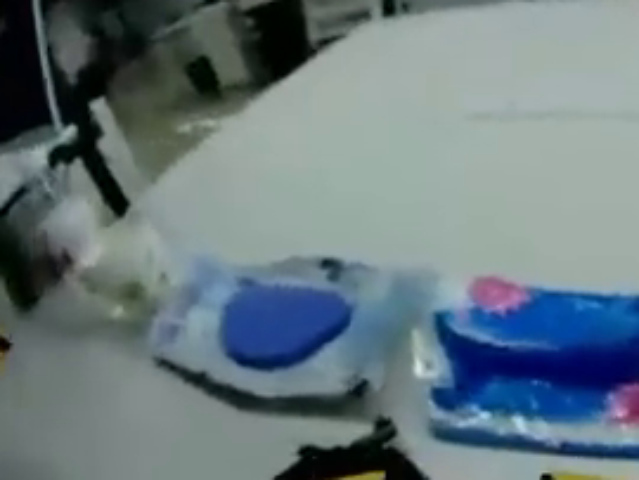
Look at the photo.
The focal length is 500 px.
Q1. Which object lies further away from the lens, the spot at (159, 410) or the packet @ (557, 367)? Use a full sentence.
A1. From the camera's viewpoint, the farther of the spot at (159, 410) and the packet @ (557, 367) is the spot at (159, 410).

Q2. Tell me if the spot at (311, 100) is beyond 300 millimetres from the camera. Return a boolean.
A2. True

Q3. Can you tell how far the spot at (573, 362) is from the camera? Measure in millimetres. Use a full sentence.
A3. The range from the camera to the spot at (573, 362) is 222 millimetres.

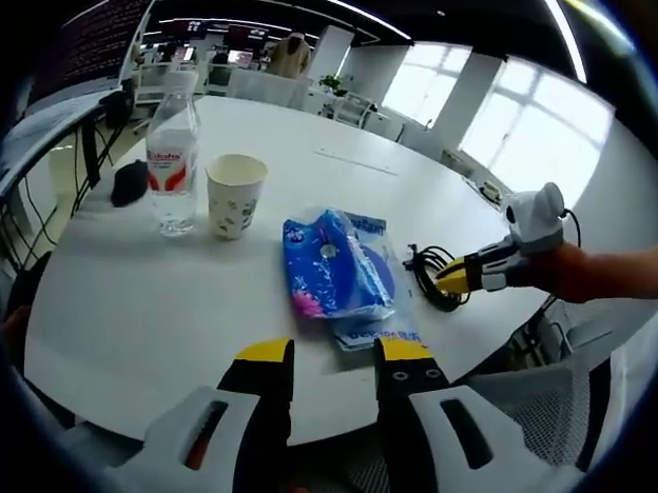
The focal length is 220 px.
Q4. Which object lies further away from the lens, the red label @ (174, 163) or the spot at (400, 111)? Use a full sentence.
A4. From the camera's viewpoint, the farther of the red label @ (174, 163) and the spot at (400, 111) is the spot at (400, 111).

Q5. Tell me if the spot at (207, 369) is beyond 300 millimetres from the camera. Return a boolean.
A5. False

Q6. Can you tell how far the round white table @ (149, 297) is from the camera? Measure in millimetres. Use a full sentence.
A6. The range from the camera to the round white table @ (149, 297) is 152 millimetres.

